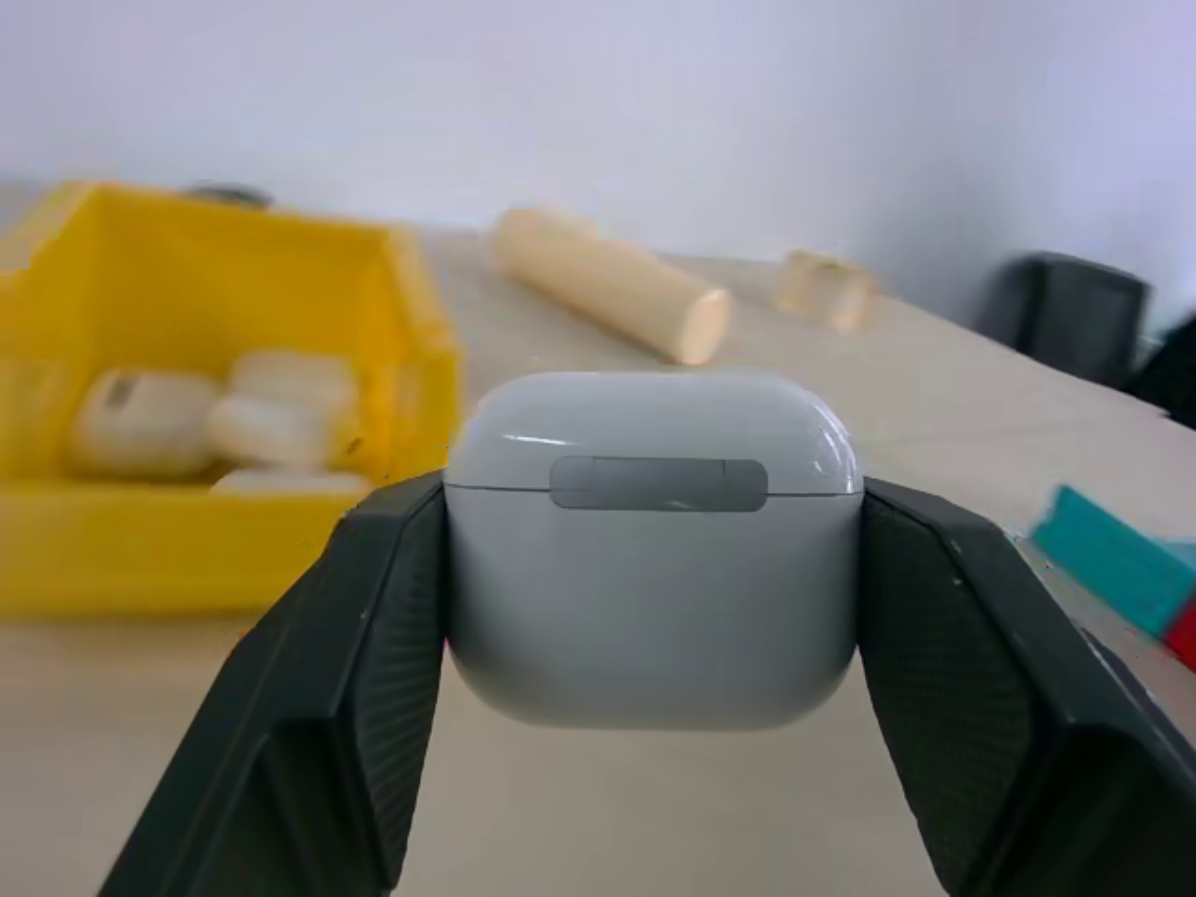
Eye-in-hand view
Measure the width of the white case at (654, 544) from the image.
4.8 cm

What's the range from the camera to the white case at (654, 544)?
8.5 cm

